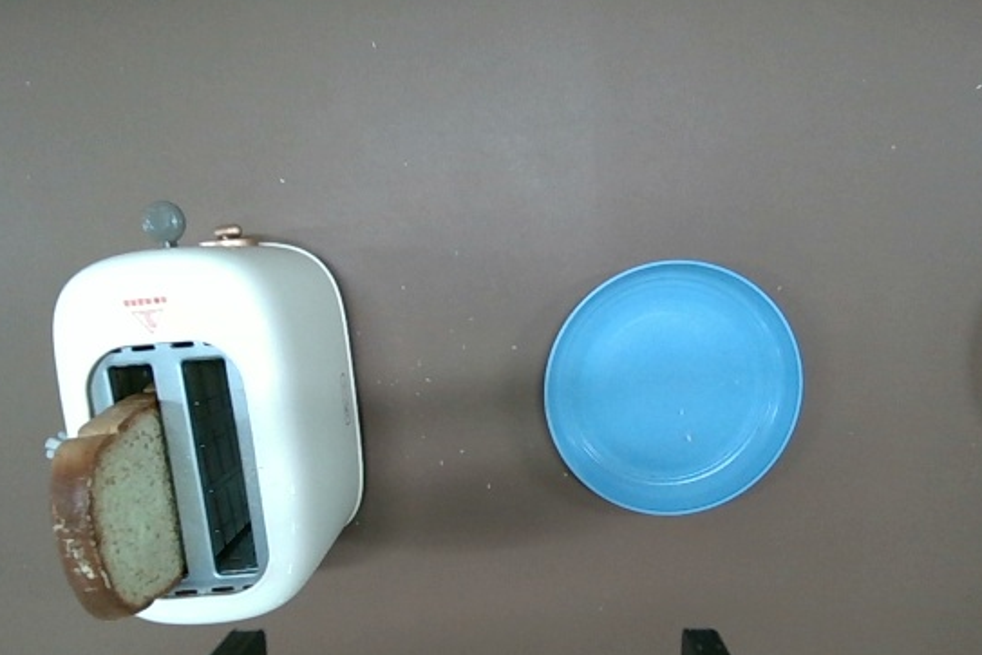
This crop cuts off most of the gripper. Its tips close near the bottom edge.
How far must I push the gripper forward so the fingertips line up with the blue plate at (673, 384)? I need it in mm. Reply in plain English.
The gripper's remaining advance to be level with the blue plate at (673, 384) is 393 mm.
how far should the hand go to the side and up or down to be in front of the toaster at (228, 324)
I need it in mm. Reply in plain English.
Aligning the claw with the toaster at (228, 324) in the gripper's own frame takes 152 mm to the left and 73 mm up.
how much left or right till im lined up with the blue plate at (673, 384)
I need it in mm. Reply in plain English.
In the left-right direction, the blue plate at (673, 384) is displaced from the claw by 129 mm to the right.
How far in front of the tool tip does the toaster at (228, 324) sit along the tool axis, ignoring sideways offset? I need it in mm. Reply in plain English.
The axial distance from the jaws to the toaster at (228, 324) is 229 mm.
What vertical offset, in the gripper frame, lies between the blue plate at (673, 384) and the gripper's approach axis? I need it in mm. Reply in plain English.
To line the gripper up with the blue plate at (673, 384) in its own frame, it must move 24 mm up.
